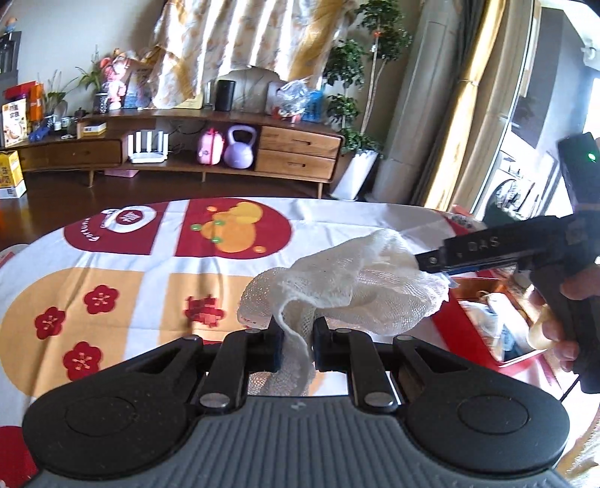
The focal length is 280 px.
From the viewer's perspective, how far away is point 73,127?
47.50 inches

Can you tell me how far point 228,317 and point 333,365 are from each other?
0.267 metres

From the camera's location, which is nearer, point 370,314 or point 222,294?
point 370,314

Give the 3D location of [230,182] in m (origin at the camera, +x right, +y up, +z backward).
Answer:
(-0.441, 0.444, -1.775)

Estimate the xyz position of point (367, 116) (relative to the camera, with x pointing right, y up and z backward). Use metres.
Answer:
(0.475, 0.896, -1.706)

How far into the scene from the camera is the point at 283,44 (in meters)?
1.375

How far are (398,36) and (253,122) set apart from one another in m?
1.097

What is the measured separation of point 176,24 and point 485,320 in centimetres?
189.7

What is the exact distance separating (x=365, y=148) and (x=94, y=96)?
1826 mm

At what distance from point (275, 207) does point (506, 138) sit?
70.26 inches

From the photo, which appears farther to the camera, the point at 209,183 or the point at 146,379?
the point at 209,183

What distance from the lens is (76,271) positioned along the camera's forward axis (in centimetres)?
32.7

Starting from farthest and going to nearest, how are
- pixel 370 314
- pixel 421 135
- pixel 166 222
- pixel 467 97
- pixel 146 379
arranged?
pixel 421 135
pixel 467 97
pixel 166 222
pixel 370 314
pixel 146 379

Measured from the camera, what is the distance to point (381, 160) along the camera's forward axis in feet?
6.214

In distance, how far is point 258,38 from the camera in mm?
1320

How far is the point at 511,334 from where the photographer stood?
0.337 metres

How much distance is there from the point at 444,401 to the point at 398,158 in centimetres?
195.7

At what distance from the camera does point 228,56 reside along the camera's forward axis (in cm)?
135.2

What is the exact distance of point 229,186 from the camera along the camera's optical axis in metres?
1.739

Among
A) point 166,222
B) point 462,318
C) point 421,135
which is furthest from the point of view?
point 421,135

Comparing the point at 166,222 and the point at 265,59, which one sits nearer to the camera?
the point at 166,222

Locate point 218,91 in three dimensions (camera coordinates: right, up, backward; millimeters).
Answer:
(-498, 1003, -1525)

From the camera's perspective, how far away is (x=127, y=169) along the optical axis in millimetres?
1428
